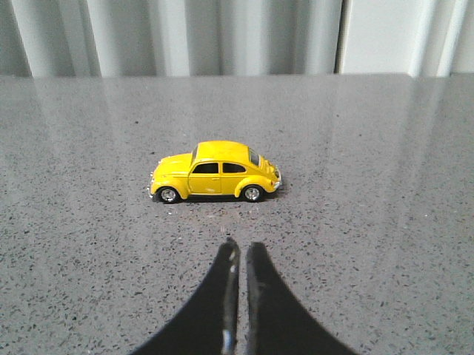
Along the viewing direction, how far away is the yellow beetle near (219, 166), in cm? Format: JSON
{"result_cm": 28.7}
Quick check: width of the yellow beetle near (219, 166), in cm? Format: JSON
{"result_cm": 4.7}
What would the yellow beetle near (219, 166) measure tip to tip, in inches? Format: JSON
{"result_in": 4.2}
